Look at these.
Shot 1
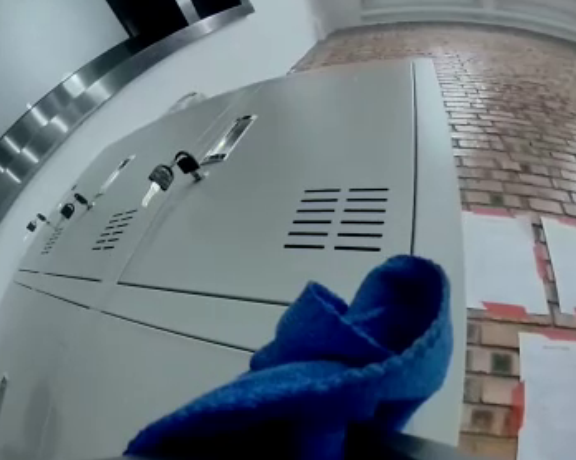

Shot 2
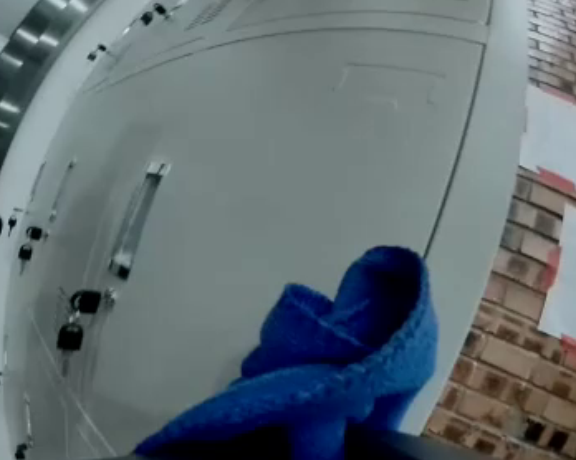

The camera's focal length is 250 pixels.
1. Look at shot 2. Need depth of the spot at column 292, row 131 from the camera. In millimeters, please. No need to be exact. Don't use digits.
One hundred sixty-four millimetres.
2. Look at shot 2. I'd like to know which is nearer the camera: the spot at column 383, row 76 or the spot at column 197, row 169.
The spot at column 383, row 76.
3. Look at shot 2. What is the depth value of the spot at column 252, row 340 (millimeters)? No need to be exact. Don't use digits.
One hundred twenty-eight millimetres.
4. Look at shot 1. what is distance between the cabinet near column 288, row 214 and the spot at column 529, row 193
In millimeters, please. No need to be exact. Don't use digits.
Eight hundred sixty-three millimetres.
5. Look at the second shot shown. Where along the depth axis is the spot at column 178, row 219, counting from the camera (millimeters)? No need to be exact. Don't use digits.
One hundred eighty-five millimetres.
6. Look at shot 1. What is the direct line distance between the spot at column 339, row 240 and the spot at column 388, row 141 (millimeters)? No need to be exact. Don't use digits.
One hundred twenty millimetres.
